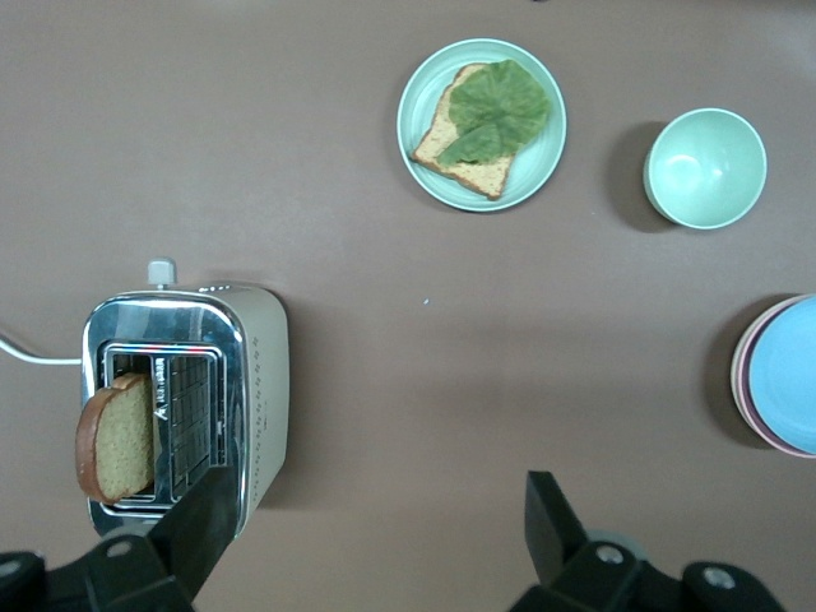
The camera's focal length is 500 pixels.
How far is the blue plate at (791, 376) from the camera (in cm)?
60.7
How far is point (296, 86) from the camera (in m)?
0.591
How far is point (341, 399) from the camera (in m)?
0.627
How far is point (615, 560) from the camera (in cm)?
10.2
